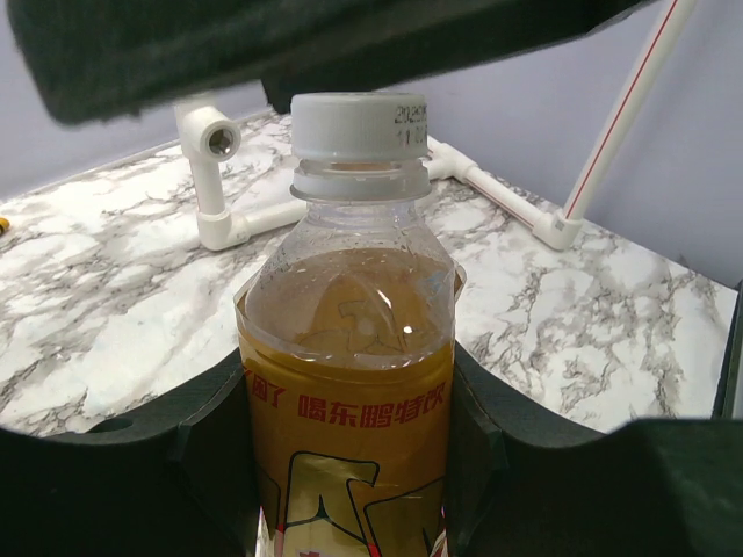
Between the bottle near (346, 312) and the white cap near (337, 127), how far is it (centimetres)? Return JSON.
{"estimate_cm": 3.7}
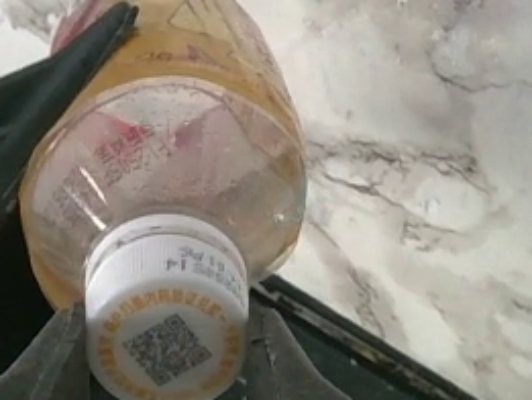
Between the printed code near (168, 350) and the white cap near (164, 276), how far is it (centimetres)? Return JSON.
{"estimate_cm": 1.4}
